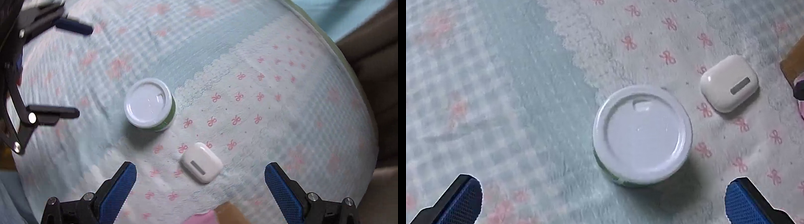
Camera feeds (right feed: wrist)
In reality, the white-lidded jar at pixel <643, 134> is 72 mm wide.
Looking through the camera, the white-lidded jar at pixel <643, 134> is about 202 mm away.
